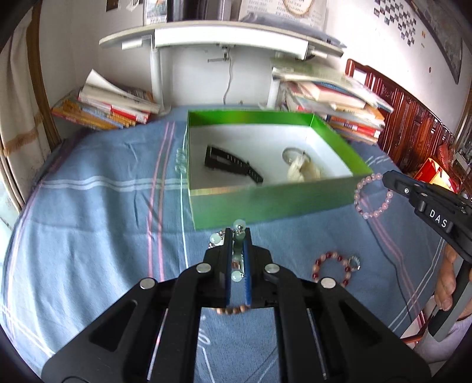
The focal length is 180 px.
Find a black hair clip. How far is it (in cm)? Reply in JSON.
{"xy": [233, 163], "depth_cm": 28.9}
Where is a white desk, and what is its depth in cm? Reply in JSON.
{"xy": [221, 37], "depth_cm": 19.9}
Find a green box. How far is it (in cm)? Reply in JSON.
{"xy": [265, 200], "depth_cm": 20.2}
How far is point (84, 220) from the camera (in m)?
0.204
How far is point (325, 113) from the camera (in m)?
0.367
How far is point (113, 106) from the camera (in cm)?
33.3
